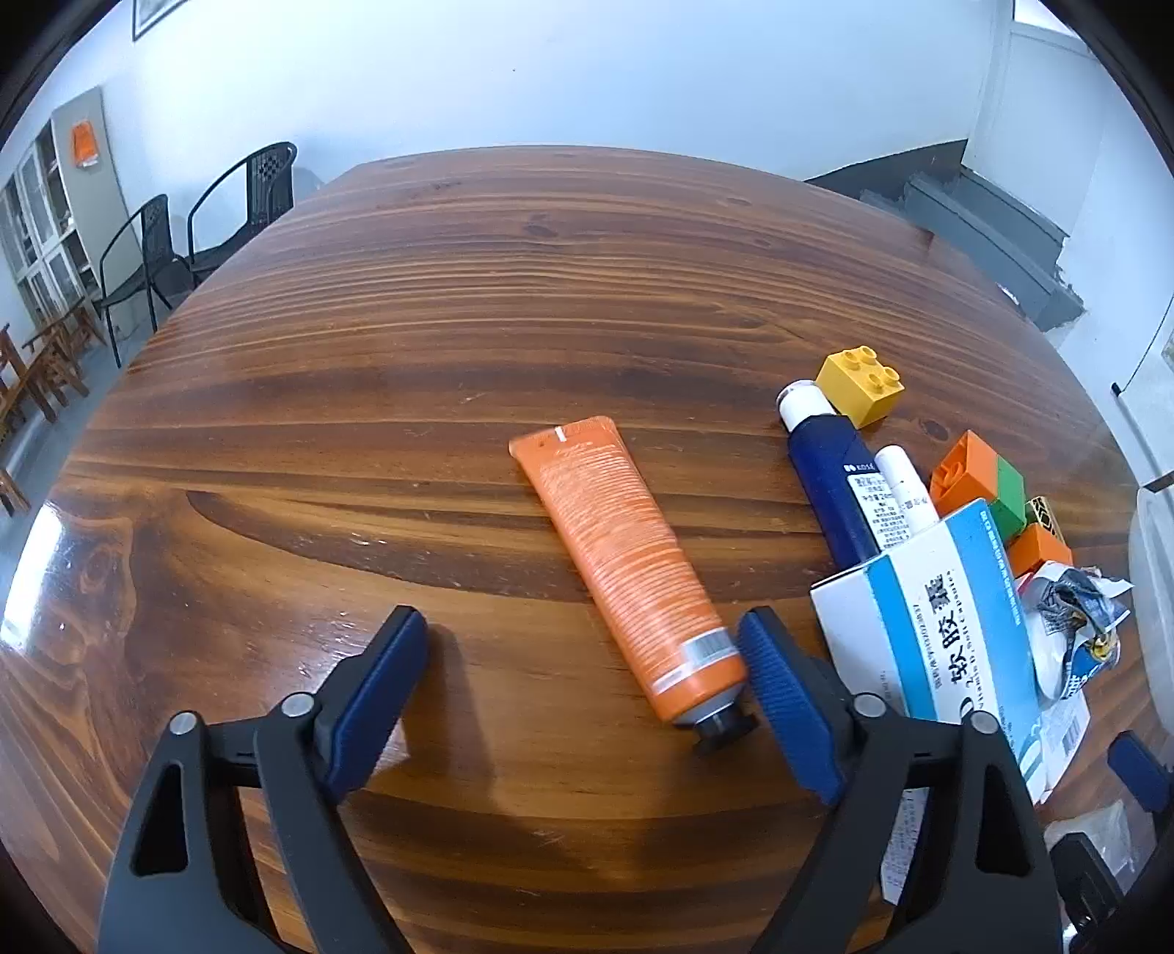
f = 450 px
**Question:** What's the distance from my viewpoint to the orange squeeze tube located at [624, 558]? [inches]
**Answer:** 4.7

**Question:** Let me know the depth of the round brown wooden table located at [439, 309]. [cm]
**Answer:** 22.0

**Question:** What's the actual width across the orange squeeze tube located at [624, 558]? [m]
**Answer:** 0.028

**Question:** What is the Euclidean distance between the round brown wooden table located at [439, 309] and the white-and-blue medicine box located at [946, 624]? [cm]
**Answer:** 25.3

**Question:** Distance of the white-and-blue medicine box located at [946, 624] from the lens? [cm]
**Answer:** 7.9

